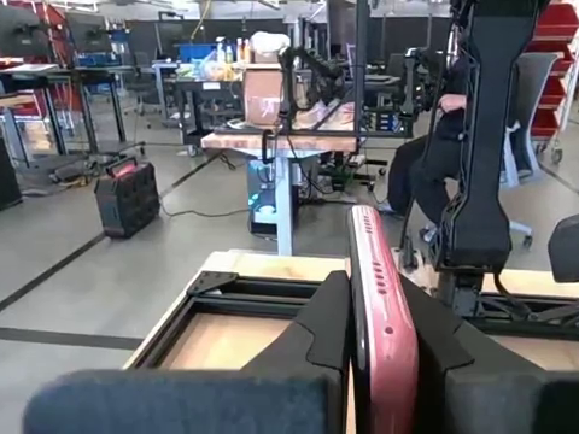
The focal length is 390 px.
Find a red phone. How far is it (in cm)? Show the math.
Position in the image: (386, 362)
Edge pixels: (354, 320), (410, 319)
Span in the image = √((410 − 354)² + (320 − 319)²) = 56 px
Real span ≈ 1.0 cm
Depth = focal length × real span ÷ span in the image = 390 × 1.0 ÷ 56 = 7.0 cm
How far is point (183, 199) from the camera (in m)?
3.16
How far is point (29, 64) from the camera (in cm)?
331.8
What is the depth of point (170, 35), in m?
4.37
